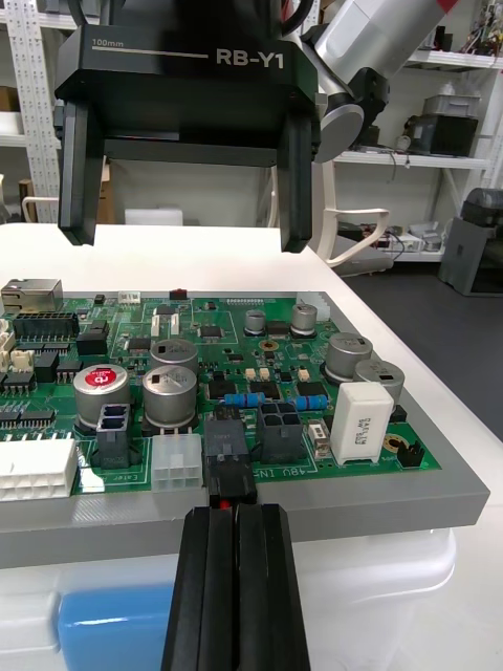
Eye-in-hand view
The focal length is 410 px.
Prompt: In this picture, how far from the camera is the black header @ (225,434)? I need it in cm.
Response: Roughly 12.2 cm

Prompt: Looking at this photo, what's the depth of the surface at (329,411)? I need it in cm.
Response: Roughly 15.5 cm

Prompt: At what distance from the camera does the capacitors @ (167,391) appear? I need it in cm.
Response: Roughly 13.3 cm

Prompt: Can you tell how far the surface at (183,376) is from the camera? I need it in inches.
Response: Roughly 5.6 in

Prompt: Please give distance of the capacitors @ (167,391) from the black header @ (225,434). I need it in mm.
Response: Roughly 25 mm

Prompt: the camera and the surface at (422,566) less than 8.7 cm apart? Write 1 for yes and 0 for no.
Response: 0

